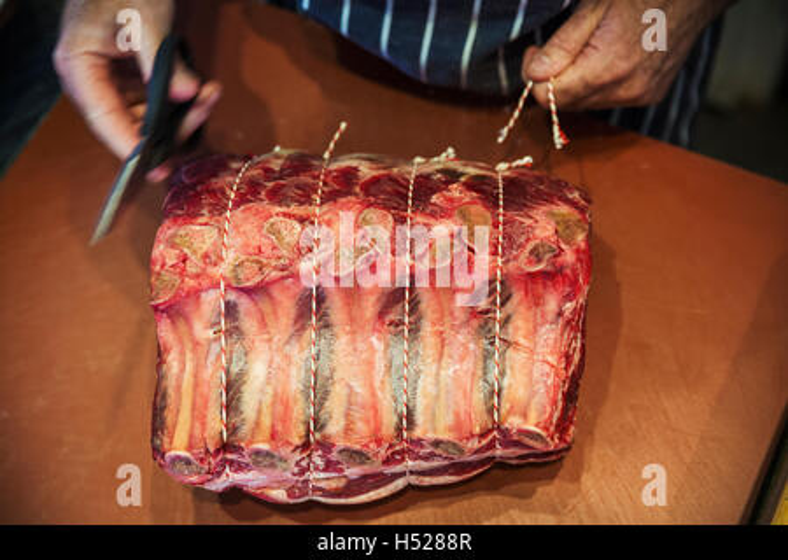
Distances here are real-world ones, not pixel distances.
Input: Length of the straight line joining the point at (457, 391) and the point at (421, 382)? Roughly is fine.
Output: 24 millimetres
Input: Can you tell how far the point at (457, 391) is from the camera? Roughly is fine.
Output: 706 millimetres
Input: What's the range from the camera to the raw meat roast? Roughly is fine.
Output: 708 millimetres
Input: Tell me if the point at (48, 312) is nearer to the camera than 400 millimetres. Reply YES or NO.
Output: NO
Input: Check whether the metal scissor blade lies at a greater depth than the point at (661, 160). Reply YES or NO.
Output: NO
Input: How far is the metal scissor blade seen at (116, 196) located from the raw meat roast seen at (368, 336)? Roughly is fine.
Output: 179 millimetres
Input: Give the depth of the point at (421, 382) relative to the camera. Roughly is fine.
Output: 705 millimetres
